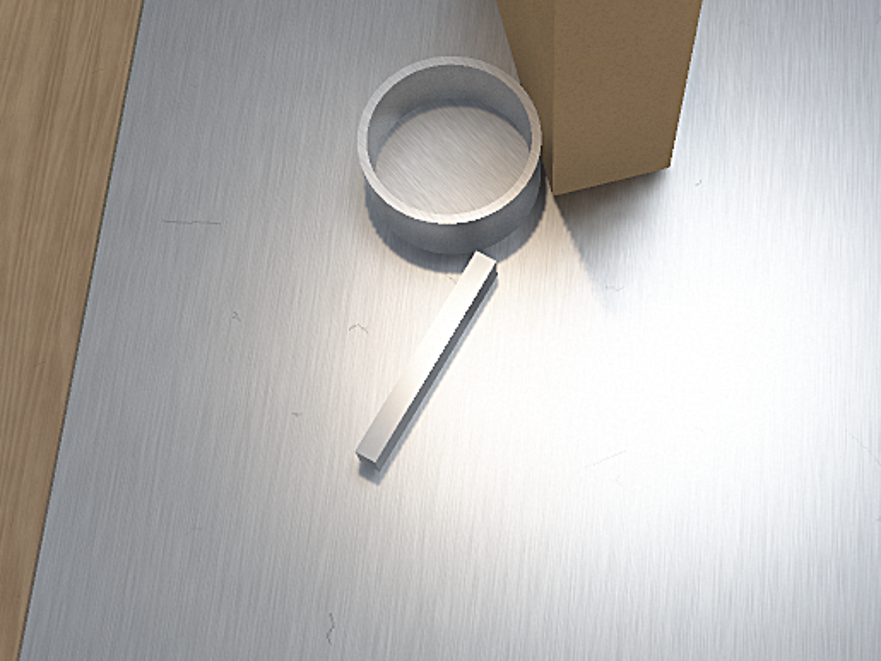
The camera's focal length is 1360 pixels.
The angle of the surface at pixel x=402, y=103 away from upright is 1°.
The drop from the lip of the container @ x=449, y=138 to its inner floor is 0.024 m.
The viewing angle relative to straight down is 20°.
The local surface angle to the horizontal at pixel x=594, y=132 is 90°.
